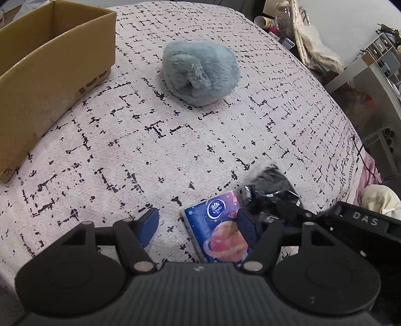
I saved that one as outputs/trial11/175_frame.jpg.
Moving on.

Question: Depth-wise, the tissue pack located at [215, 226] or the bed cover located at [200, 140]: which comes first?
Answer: the tissue pack

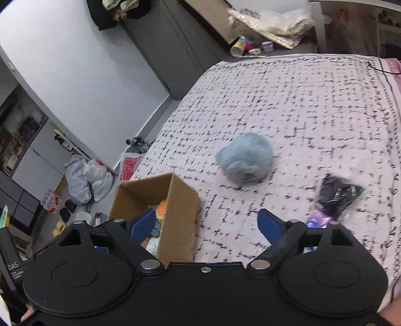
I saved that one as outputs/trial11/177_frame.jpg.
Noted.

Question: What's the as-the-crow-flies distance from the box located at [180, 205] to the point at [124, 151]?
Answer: approximately 133.6 centimeters

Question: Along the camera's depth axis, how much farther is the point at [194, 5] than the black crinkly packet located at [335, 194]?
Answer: approximately 42.8 centimeters

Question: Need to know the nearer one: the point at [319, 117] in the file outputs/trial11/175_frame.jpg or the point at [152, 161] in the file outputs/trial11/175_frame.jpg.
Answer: the point at [152, 161] in the file outputs/trial11/175_frame.jpg

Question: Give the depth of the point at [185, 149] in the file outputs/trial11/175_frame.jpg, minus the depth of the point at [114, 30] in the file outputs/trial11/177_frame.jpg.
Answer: -92.8 centimeters

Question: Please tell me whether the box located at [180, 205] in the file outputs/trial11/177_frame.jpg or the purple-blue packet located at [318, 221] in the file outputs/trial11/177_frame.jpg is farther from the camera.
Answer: the box

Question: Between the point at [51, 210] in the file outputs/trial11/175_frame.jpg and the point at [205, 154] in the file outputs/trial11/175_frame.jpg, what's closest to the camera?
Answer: the point at [51, 210] in the file outputs/trial11/175_frame.jpg

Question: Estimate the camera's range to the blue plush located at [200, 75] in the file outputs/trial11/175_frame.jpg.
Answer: approximately 17.9 centimeters

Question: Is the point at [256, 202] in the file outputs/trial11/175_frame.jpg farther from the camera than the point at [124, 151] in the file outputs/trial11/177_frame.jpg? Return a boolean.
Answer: false

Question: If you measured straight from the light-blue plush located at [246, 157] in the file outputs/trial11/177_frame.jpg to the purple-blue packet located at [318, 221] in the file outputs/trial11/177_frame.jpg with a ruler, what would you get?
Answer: approximately 14.8 centimeters

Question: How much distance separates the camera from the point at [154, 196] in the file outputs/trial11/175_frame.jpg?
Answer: approximately 16.4 centimeters

